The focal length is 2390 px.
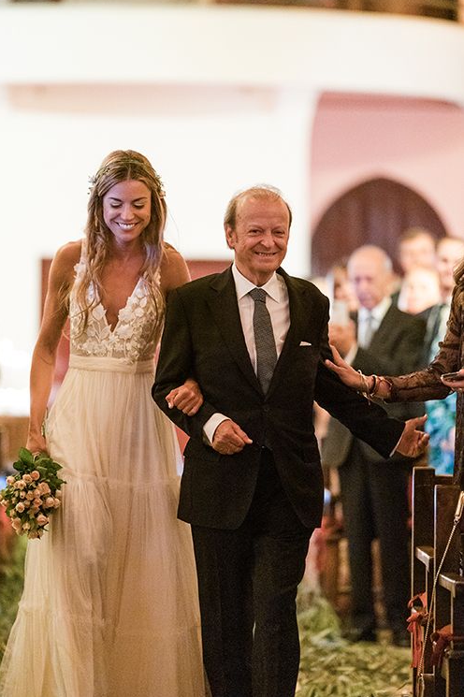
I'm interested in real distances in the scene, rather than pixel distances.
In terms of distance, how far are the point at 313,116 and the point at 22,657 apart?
1356cm

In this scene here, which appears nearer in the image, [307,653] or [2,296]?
[307,653]

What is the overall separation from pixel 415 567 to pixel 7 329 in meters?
13.4

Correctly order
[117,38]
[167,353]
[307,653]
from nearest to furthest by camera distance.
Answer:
[167,353] < [307,653] < [117,38]

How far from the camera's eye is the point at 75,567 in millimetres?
8538

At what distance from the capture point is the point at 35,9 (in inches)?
799

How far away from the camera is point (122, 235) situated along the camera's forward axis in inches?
338

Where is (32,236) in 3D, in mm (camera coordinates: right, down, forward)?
(-1803, -1014, 21540)

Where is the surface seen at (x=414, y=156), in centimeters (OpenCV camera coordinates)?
(170, -178, 2219)

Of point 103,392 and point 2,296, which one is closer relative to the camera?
point 103,392

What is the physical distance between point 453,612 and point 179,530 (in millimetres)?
2074

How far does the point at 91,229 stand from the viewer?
28.7 feet

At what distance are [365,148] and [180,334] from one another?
14.3 m

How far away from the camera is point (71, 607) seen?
28.0 feet

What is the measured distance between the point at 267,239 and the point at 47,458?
130cm

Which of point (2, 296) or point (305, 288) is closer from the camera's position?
point (305, 288)

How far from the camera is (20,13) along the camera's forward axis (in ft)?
66.8

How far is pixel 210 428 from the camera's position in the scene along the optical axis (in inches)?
302

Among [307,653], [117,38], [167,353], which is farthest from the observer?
[117,38]

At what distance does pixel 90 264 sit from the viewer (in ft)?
28.8

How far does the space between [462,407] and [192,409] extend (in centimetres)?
93

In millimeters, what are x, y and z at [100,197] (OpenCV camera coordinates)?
(-477, -546, 8652)

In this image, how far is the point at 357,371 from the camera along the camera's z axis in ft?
27.5
